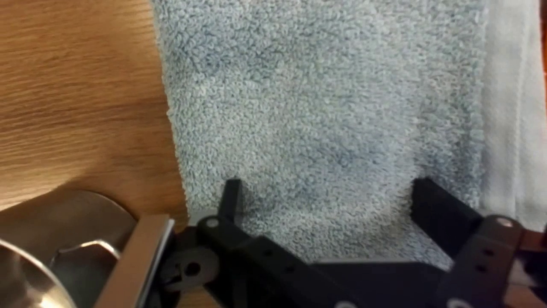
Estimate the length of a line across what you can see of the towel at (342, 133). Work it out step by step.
Actual size ≈ 15.6 cm
Opposite edges: (173, 133), (483, 133)
Size in pixels = 483 - 173 = 310 px
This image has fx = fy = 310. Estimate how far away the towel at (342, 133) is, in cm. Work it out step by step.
Distance from the camera = focal length × actual size / size in pixels = 310 × 15.6 / 310 = 15.6 cm
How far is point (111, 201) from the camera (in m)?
0.181
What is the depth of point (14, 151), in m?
0.182
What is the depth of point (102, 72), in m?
0.169
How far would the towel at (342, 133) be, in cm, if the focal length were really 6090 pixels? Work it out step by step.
Distance from the camera = focal length × actual size / size in pixels = 6090 × 15.6 / 310 = 306.5 cm
